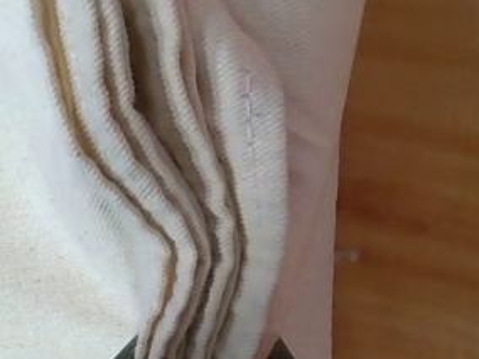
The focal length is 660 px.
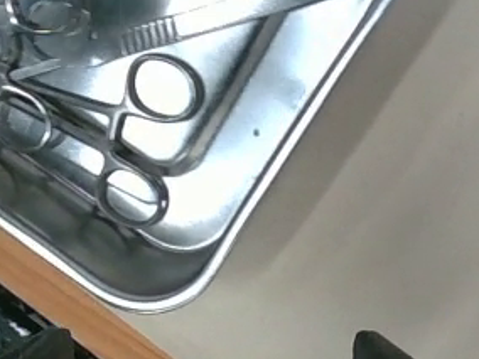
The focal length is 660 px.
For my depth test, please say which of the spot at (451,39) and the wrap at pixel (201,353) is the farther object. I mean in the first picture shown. Comparing the spot at (451,39) with the wrap at pixel (201,353), the object at greater depth is the spot at (451,39).
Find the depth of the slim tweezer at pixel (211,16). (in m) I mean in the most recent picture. The slim tweezer at pixel (211,16) is at a depth of 0.239 m.
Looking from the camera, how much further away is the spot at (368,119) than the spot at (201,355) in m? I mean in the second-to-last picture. The front-to-back separation from the spot at (201,355) back to the spot at (368,119) is 0.046 m.
